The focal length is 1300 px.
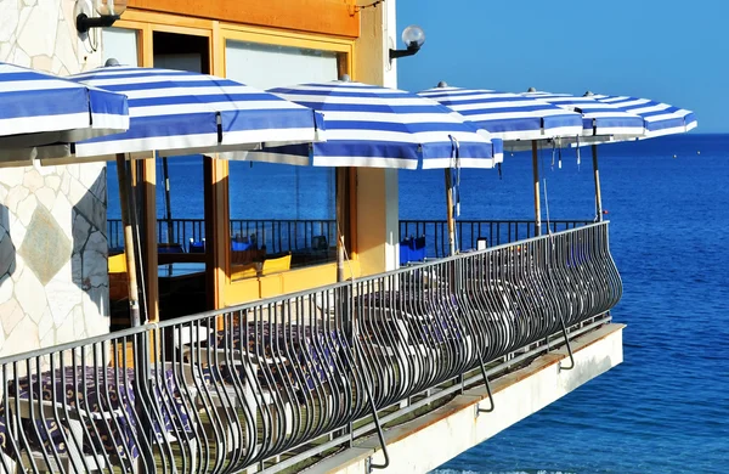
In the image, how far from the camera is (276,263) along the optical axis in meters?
13.4

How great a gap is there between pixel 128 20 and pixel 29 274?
2.62 meters

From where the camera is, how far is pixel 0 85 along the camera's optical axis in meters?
5.92

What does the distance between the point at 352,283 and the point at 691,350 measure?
34.3 m

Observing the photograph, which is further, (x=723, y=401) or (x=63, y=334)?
(x=723, y=401)

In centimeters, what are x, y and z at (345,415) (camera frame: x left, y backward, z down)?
(13, -891, 122)

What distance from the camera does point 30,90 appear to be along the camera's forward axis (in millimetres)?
5922

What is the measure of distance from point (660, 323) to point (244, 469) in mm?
39435

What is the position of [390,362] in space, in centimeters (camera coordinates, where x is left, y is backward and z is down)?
(-19, -958, 93)

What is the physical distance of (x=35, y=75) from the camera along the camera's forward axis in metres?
6.23

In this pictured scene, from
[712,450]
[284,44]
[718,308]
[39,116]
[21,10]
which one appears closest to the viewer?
[39,116]

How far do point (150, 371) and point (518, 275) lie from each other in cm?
548

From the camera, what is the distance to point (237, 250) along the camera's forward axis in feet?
41.7

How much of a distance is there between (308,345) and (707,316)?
1592 inches

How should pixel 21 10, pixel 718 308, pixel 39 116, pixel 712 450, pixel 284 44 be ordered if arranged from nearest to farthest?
pixel 39 116, pixel 21 10, pixel 284 44, pixel 712 450, pixel 718 308

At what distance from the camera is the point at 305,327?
29.8 ft

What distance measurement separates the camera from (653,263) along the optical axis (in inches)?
2413

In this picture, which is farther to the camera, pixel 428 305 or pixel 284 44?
pixel 284 44

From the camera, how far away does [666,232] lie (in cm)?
7462

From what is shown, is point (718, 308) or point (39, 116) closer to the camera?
point (39, 116)

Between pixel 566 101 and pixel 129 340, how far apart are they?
716 cm

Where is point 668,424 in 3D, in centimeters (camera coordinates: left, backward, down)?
(-799, -3416, 493)

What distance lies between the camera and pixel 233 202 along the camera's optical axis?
1273 cm
